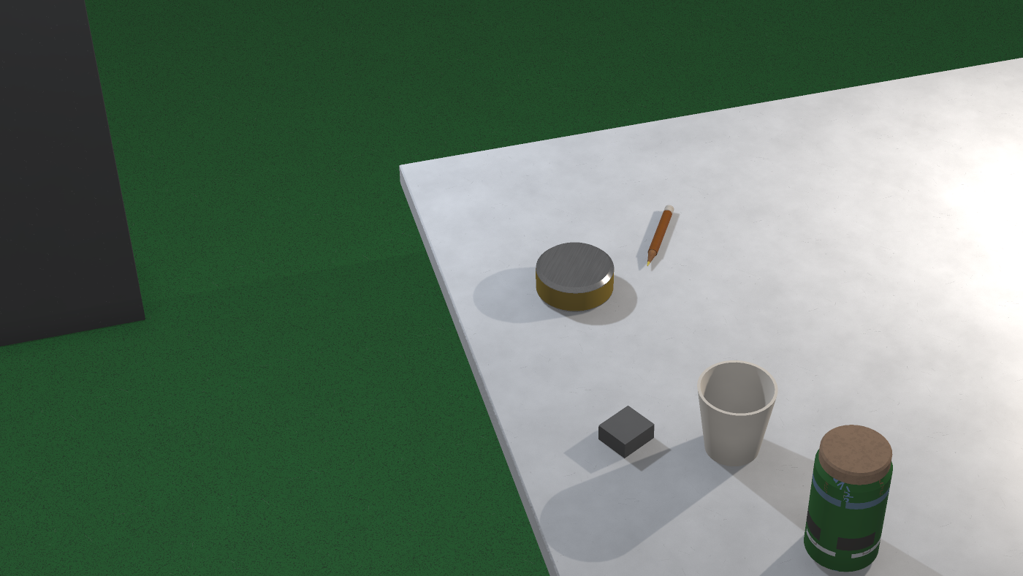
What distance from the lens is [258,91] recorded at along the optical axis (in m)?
3.537

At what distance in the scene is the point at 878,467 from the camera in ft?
5.165

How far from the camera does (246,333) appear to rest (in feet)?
9.809

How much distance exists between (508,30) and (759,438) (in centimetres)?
208.6

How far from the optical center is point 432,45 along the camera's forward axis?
3657 mm

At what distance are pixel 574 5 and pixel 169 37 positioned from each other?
84.5cm

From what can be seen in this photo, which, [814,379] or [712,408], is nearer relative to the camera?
[712,408]

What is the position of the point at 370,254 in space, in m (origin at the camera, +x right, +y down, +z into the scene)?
(-0.247, -0.058, 3.144)

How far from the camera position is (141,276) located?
3.107 m

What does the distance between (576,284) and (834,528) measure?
0.436 m

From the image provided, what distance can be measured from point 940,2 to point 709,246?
1.944 meters

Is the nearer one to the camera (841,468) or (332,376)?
(841,468)

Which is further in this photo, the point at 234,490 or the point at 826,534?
the point at 234,490

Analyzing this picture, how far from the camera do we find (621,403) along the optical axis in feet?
5.999

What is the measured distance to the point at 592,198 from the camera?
6.862 ft

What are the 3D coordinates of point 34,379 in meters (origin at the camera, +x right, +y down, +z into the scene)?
(-0.775, 0.148, 2.912)

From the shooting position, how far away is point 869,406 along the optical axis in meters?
1.821
